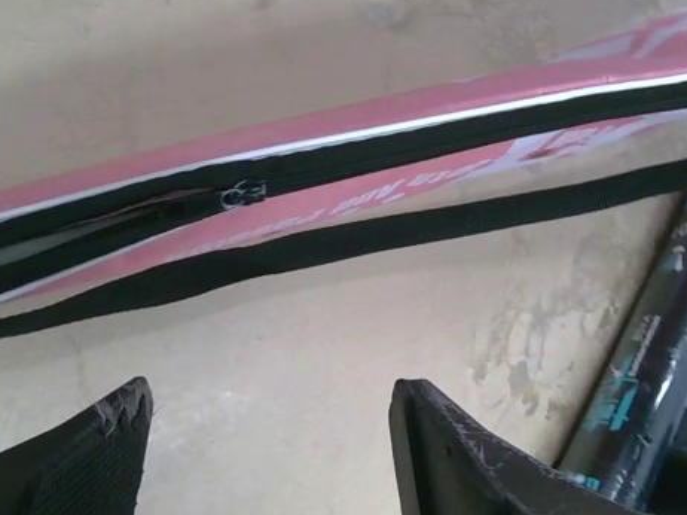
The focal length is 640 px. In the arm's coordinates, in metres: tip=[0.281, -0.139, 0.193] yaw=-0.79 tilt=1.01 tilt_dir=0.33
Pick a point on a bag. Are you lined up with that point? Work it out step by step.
Bag: at (180, 219)
Spot straight below the gripper: (76, 348)
Offset right in the picture ≈ 0.000 m
Offset up in the picture ≈ 0.047 m
Picture right, in the arm's axes = (cos(yaw), sin(yaw)) = (cos(-0.79), sin(-0.79)) = (0.704, -0.710)
Picture up, in the arm's axes = (-sin(yaw), cos(yaw)) = (0.710, 0.704)
Move = offset right * picture right + offset up * picture up = 0.000 * (0.704, -0.710) + 0.047 * (0.710, 0.704) = (0.033, 0.033) m
Goal = tip + move = (0.281, -0.139) + (0.033, 0.033) = (0.314, -0.106) m
Length of the move = sqrt(0.033^2 + 0.033^2) = 0.047 m
Lined up (within 0.02 m)? 0.047 >= 0.02, so no
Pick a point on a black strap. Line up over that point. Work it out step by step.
Black strap: at (171, 282)
Spot straight below the gripper: (76, 348)
Offset right in the picture ≈ 0.046 m
Offset up in the picture ≈ 0.032 m
Picture right, in the arm's axes = (cos(yaw), sin(yaw)) = (cos(-0.79), sin(-0.79)) = (0.704, -0.710)
Picture up, in the arm's axes = (-sin(yaw), cos(yaw)) = (0.710, 0.704)
Move = offset right * picture right + offset up * picture up = 0.046 * (0.704, -0.710) + 0.032 * (0.710, 0.704) = (0.055, -0.010) m
Goal = tip + move = (0.281, -0.139) + (0.055, -0.010) = (0.336, -0.149) m
Length of the move = sqrt(0.055^2 + (-0.010)^2) = 0.056 m
Lined up to begin with (within 0.02 m)? 0.056 >= 0.02, so no
